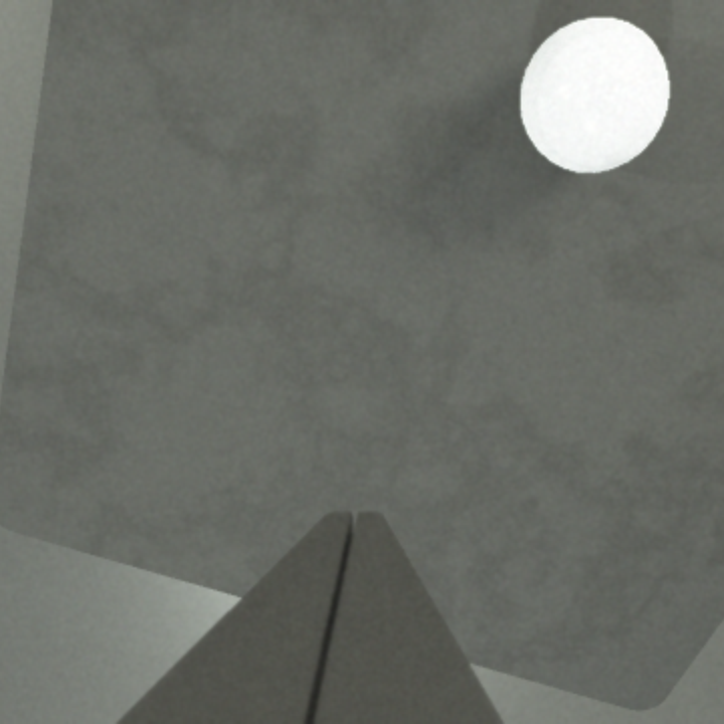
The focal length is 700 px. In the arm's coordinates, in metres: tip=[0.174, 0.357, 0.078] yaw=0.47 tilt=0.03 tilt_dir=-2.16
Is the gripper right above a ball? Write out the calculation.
Ball: at (594, 95)
Spot straight below the gripper: (410, 239)
Gap right in the picture ~ 0.049 m
Gap up in the picture ~ 0.047 m
Picture right, in the arm's axes = (cos(yaw), sin(yaw)) = (cos(0.47), sin(0.47)) = (0.892, 0.453)
Picture up, in the arm's axes = (-sin(yaw), cos(yaw)) = (-0.453, 0.892)
Move = gap right * picture right + gap up * picture up = 0.049 * (0.892, 0.453) + 0.047 * (-0.453, 0.892) = (0.022, 0.064) m
Goal = tip + move = (0.174, 0.357) + (0.022, 0.064) = (0.196, 0.421) m
Length of the move = sqrt(0.022**2 + 0.064**2) = 0.068 m
Lined up (within 0.02 m)? 0.068 >= 0.02, so no
